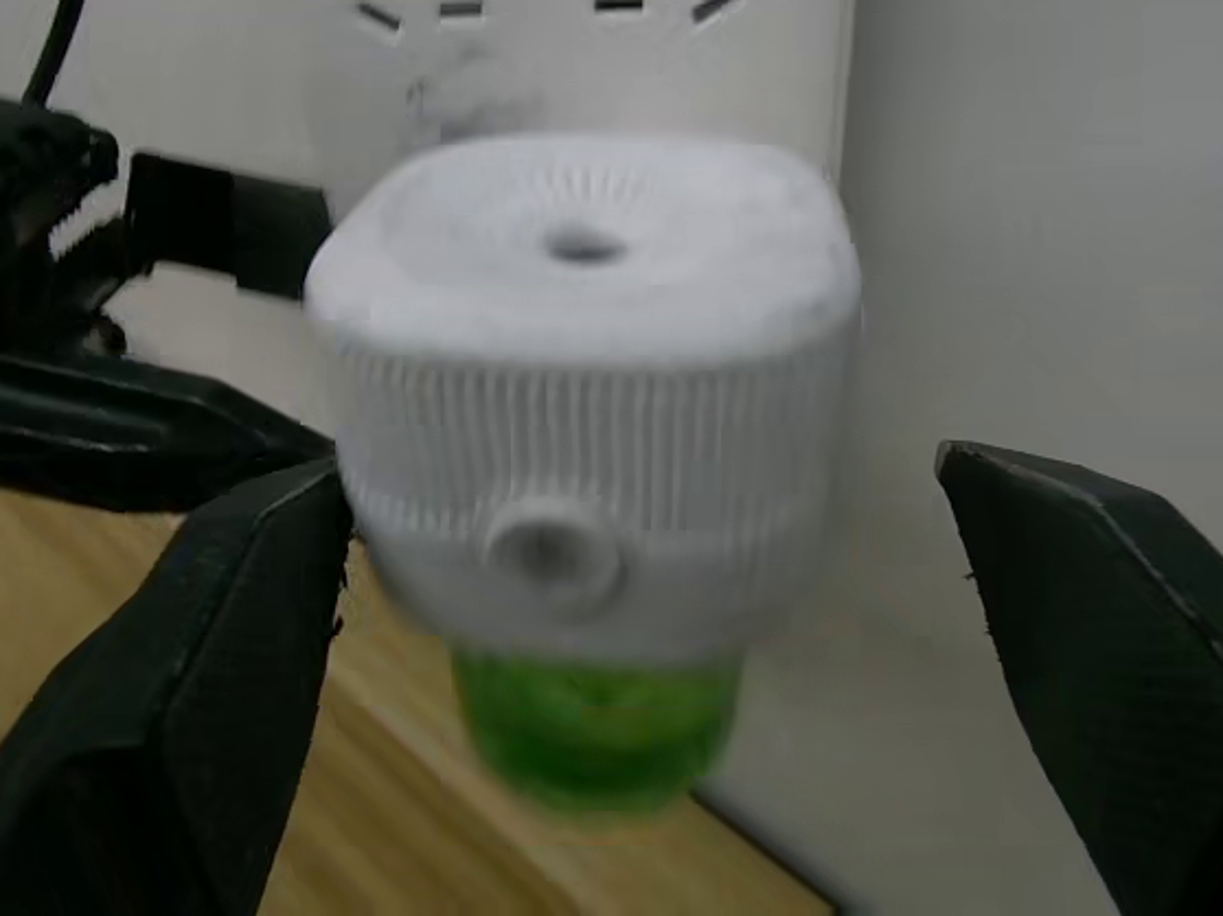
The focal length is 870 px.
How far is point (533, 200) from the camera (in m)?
0.09
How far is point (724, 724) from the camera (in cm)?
11.4
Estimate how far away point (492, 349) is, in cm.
7.1
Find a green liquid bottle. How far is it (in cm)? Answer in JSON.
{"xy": [584, 739], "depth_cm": 10.6}
